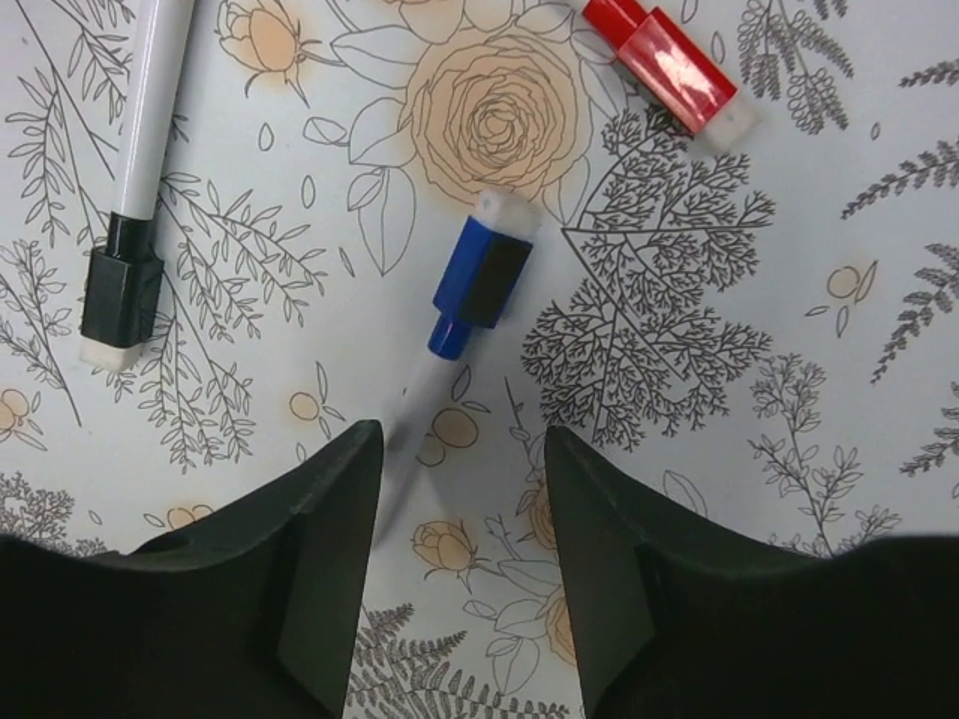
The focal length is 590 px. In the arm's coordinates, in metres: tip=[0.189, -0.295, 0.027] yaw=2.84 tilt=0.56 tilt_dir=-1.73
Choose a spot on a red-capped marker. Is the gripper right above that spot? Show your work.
Red-capped marker: pixel (654, 48)
Spot straight below the gripper: (466, 420)
Gap right in the picture ≈ 0.038 m
Gap up in the picture ≈ 0.087 m
Picture right, in the arm's axes = (cos(yaw), sin(yaw)) = (cos(2.84), sin(2.84)) = (-0.955, 0.297)
Picture up, in the arm's axes = (-sin(yaw), cos(yaw)) = (-0.297, -0.955)
Move = gap right · picture right + gap up · picture up = 0.038 · (-0.955, 0.297) + 0.087 · (-0.297, -0.955) = (-0.062, -0.072) m
New position = tip + move = (0.189, -0.295) + (-0.062, -0.072) = (0.127, -0.367) m
Distance to move = √((-0.062)² + (-0.072)²) = 0.095 m
Lined up (within 0.02 m)? 0.095 ≥ 0.02, so no
